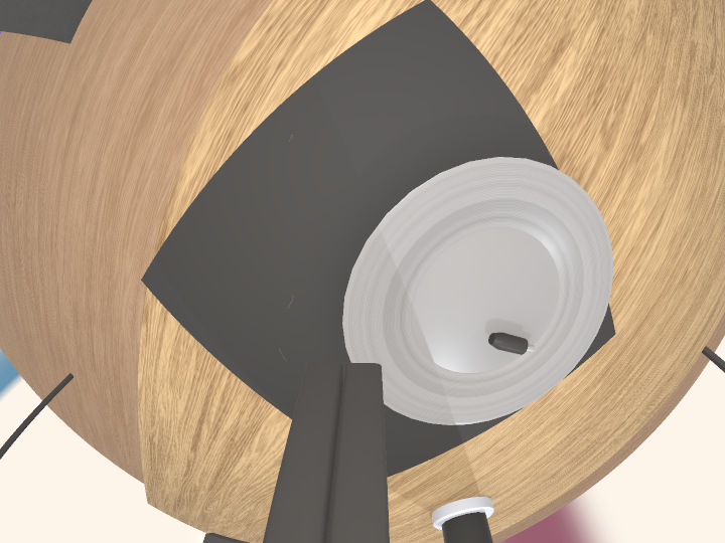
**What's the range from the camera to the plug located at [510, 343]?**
170 millimetres

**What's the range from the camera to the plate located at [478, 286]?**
168 millimetres

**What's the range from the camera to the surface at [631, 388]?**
220 millimetres

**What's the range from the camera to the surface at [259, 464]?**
252 millimetres

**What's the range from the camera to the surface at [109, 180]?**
1012 millimetres

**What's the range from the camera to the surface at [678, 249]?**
157 millimetres

